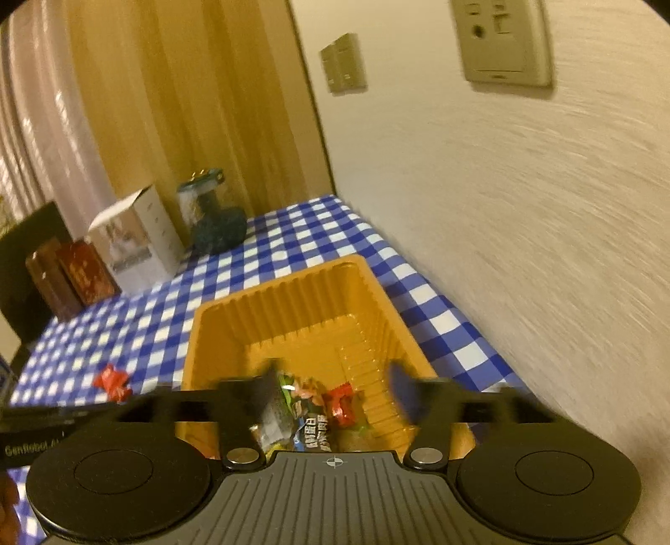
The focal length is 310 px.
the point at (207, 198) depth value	56 centimeters
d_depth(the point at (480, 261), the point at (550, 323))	8 centimeters
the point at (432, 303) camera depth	37 centimeters
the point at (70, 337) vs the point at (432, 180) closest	the point at (432, 180)
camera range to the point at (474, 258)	29 centimeters
